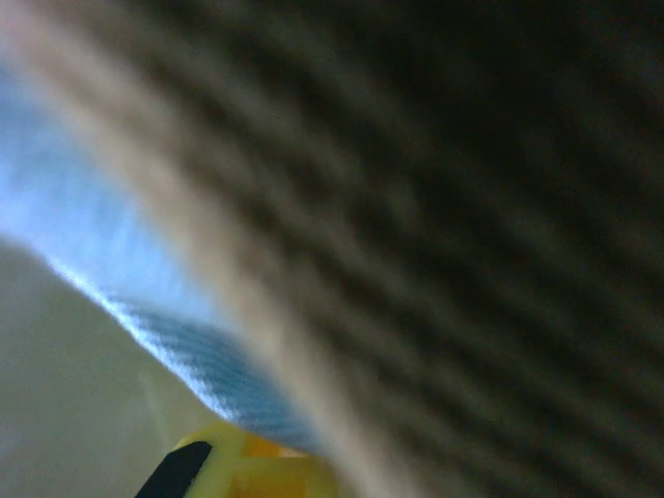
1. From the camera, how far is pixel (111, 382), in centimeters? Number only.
7.2
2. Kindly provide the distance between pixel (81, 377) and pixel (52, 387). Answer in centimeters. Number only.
0.4
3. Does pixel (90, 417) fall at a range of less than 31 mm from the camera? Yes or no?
No
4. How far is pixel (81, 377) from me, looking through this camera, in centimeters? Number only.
6.9
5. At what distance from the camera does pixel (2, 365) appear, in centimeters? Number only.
6.3
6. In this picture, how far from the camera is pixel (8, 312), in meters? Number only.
0.063
